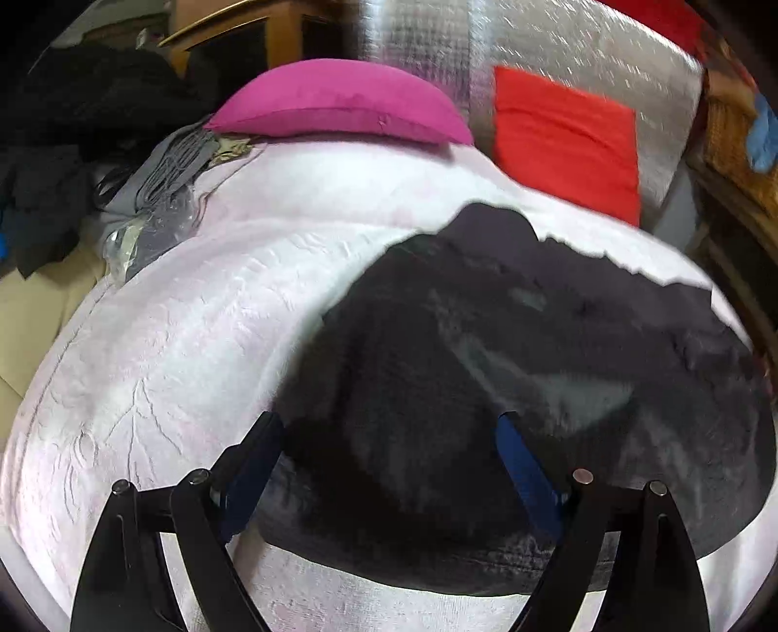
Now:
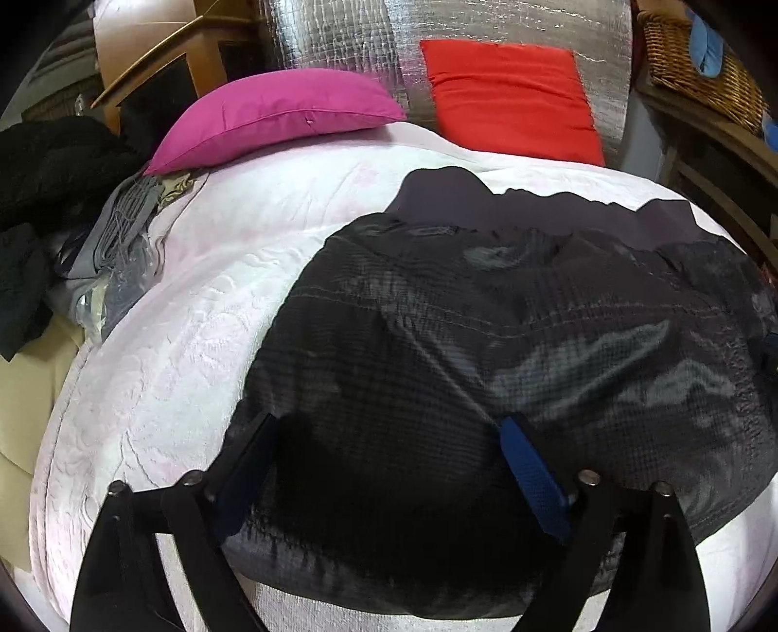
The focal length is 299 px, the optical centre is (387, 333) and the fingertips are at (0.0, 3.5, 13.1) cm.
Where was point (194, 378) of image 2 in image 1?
[227, 344]
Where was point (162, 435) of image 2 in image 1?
[184, 392]
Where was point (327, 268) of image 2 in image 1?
[389, 275]
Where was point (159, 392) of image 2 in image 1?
[186, 348]
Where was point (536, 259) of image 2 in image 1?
[566, 313]
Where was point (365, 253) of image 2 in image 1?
[429, 274]
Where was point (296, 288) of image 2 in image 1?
[357, 287]
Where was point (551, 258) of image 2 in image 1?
[578, 315]
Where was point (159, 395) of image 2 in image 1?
[185, 351]
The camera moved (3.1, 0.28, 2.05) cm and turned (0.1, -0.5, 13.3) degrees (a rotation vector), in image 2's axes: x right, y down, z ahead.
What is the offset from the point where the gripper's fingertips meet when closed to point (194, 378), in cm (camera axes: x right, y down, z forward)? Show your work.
In image 1: (227, 344)
Lens distortion: too large to triangulate
Estimated depth ≈ 20.1 cm
Right of the camera ≈ -15.4 cm
Down from the camera ≈ 3.6 cm
From the fingertips = (right, down, depth) − fingertips = (-15.4, 3.6, 20.1) − (0.0, 3.5, 13.1) = (-15.4, 0.1, 7.0) cm
Is that point where the fingertips would close? no
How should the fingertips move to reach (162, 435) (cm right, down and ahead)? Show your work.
In image 1: (184, 392)
Lens distortion: too large to triangulate
Estimated depth ≈ 17.2 cm
Right of the camera ≈ -17.4 cm
Down from the camera ≈ 7.9 cm
From the fingertips = (right, down, depth) − fingertips = (-17.4, 7.9, 17.2) − (0.0, 3.5, 13.1) = (-17.4, 4.4, 4.1) cm
Is that point where the fingertips would close? no
